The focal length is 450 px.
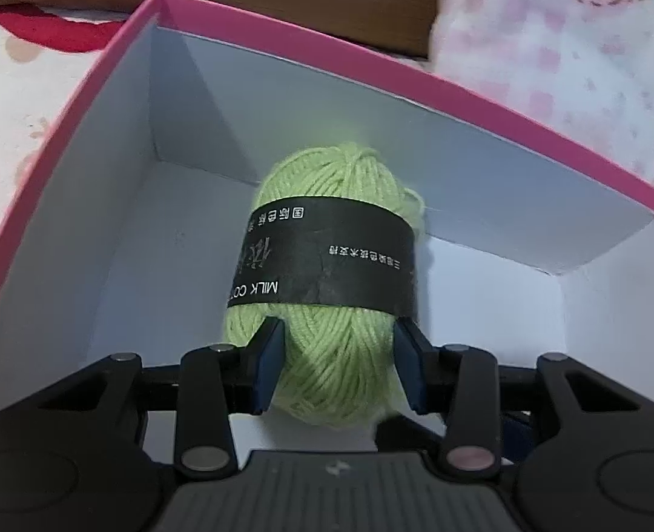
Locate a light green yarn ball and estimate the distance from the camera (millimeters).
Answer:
[329,186], 175 millimeters

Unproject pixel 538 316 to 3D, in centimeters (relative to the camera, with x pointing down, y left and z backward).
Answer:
(3.5, -13.7, -27.2)

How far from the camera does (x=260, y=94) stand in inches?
7.02

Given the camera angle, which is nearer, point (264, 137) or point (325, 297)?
point (325, 297)

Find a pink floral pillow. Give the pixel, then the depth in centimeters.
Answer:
(632, 29), 19.2 centimeters

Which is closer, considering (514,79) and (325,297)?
(325,297)

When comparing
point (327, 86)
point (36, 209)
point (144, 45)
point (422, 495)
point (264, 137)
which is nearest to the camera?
point (422, 495)

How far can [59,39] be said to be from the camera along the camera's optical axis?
0.762ft

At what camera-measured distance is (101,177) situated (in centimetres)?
15.3

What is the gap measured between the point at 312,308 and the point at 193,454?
3.76 inches

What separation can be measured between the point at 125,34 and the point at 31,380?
0.389ft

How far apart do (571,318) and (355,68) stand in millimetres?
219

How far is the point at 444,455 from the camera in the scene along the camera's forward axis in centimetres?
6.3

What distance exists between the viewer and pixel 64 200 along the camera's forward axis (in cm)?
12.3

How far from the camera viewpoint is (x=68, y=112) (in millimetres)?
109

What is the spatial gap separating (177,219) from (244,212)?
3.6 cm

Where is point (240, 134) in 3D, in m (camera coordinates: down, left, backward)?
(-0.061, 0.041, -0.204)

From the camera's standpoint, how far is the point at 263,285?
0.166 meters

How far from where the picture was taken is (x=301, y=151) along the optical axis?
18.9cm
